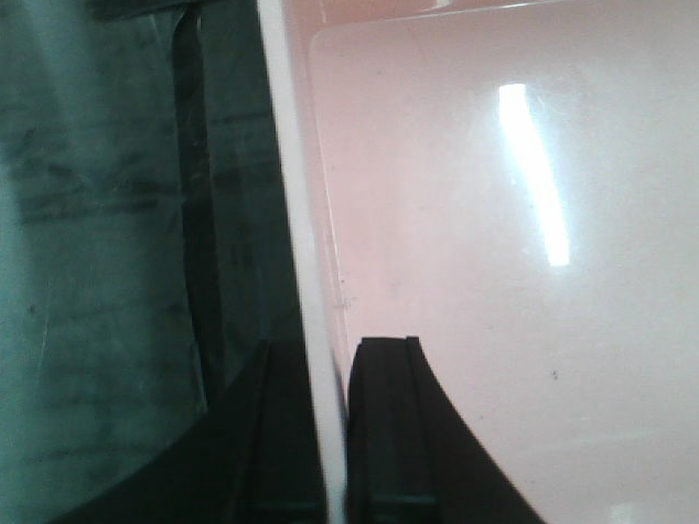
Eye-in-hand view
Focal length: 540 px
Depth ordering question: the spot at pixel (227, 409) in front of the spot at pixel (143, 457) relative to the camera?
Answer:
Yep.
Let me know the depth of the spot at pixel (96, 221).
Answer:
26.7 centimetres.
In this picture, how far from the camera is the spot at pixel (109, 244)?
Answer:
26.4 centimetres.
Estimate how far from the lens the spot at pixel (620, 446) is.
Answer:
20.2 centimetres.
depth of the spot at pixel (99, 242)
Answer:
26.4 centimetres.
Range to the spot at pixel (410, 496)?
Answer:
7.0 centimetres.
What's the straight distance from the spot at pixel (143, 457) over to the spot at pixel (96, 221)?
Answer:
11.4 centimetres.
